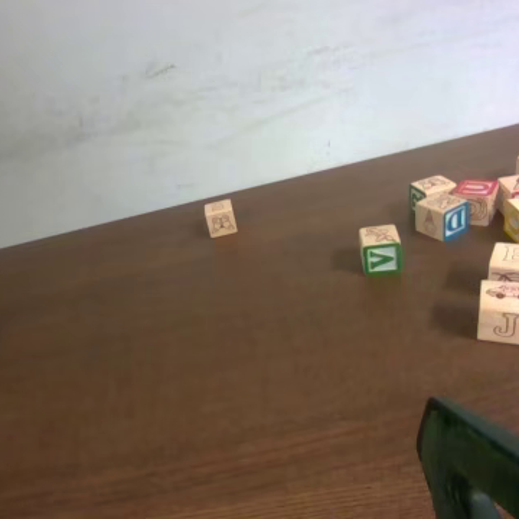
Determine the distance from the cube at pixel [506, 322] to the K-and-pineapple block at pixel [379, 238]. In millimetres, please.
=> approximately 120 millimetres
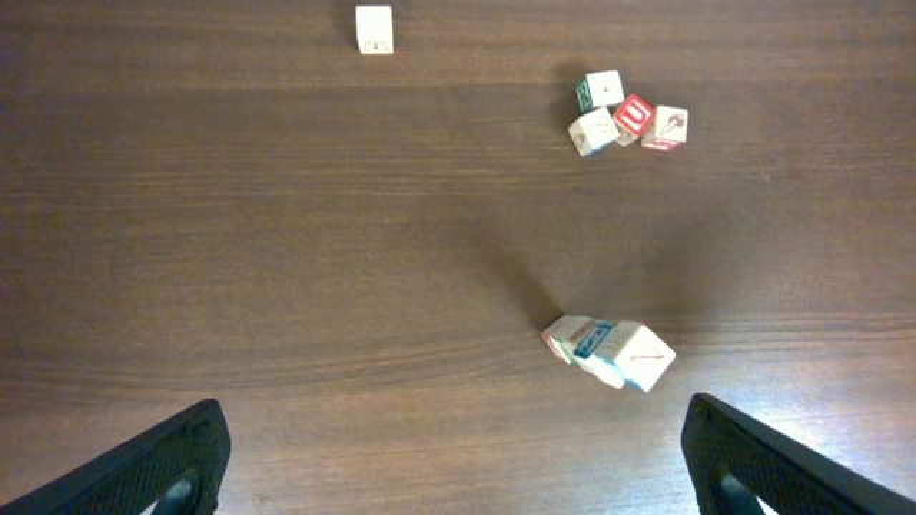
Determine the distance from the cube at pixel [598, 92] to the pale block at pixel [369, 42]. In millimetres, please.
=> approximately 210 millimetres
